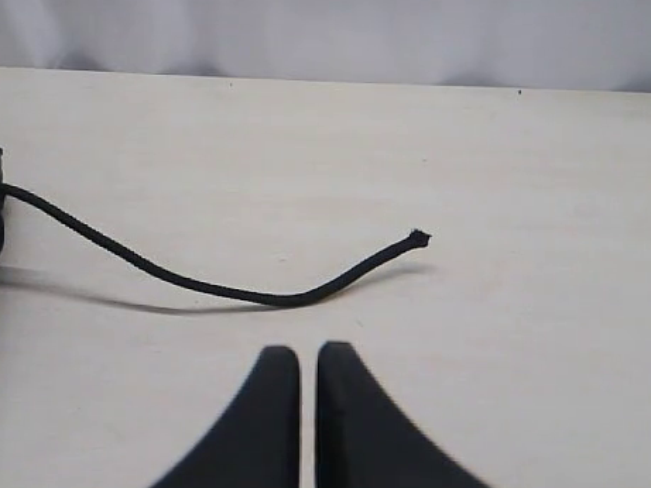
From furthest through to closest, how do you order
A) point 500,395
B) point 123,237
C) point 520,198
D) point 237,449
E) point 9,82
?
point 9,82 > point 520,198 > point 123,237 > point 500,395 > point 237,449

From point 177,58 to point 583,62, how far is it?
404 millimetres

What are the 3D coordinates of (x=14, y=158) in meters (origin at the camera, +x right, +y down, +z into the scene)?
(-0.251, -0.069, 0.550)

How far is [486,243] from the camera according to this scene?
0.479 m

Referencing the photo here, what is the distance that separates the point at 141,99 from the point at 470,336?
0.410m

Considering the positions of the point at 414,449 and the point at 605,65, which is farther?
the point at 605,65

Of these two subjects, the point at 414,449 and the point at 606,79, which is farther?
the point at 606,79

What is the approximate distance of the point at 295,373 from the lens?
108 millimetres

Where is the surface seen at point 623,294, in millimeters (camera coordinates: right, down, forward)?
(181, 30, 442)

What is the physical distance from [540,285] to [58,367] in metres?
0.288

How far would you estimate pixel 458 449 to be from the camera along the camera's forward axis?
1.106ft

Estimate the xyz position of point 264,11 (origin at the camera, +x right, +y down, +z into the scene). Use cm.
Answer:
(-5.9, -22.6, 67.1)

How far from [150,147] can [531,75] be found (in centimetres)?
38.6

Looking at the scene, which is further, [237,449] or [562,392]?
[562,392]

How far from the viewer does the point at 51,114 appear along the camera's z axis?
2.033 ft

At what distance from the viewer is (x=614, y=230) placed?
0.500 metres

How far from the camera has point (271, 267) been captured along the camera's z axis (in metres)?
0.445

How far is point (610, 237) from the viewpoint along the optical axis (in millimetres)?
493

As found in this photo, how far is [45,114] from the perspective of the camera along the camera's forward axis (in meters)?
0.619

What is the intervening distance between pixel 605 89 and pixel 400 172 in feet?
0.939

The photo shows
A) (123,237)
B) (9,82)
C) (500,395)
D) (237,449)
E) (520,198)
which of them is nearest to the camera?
(237,449)

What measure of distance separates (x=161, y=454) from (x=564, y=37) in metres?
0.557

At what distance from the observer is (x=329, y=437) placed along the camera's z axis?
0.307 feet
